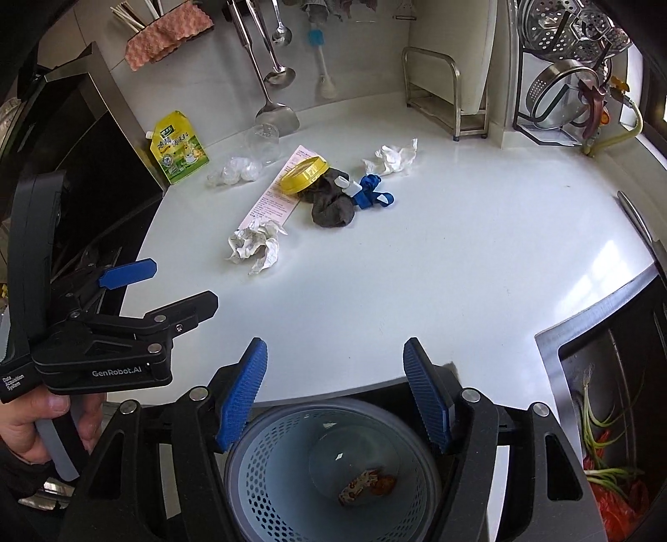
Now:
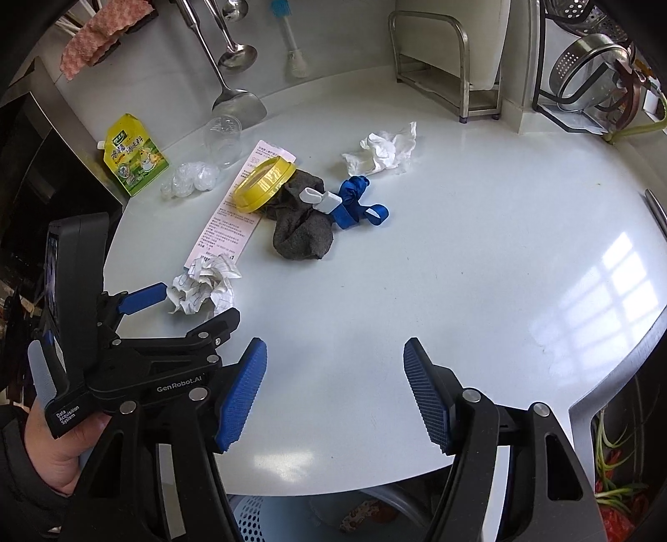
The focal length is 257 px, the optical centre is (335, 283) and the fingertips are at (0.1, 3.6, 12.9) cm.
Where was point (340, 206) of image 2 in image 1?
[361, 192]
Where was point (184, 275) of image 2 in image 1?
[242, 231]
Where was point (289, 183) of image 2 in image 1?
[324, 175]
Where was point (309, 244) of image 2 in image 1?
[338, 214]
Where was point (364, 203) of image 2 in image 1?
[377, 191]
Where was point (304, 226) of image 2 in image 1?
[335, 203]
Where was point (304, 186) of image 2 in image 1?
[336, 176]
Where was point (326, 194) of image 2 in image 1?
[351, 182]
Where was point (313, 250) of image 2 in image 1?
[341, 218]
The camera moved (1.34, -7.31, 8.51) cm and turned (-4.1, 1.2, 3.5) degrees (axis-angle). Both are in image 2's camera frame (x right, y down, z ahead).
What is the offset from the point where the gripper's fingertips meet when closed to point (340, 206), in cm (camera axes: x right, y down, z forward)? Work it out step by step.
Same point in image 1: (361, 192)
Lens distortion: too large to triangulate
Depth ≈ 21.9 cm
Right of the camera ≈ 0.4 cm
Down from the camera ≈ -6.8 cm
Offset = (right, down, depth) - fingertips = (0.4, -6.8, 21.9) - (0.1, 3.6, 12.9) = (0.3, -10.4, 9.0) cm
Between the fingers? no
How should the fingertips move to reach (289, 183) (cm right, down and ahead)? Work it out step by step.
Same point in image 1: (324, 175)
Lens distortion: too large to triangulate
Depth ≈ 22.2 cm
Right of the camera ≈ -4.3 cm
Down from the camera ≈ -9.3 cm
Offset = (right, down, depth) - fingertips = (-4.3, -9.3, 22.2) - (0.1, 3.6, 12.9) = (-4.4, -12.9, 9.3) cm
Between the fingers? no
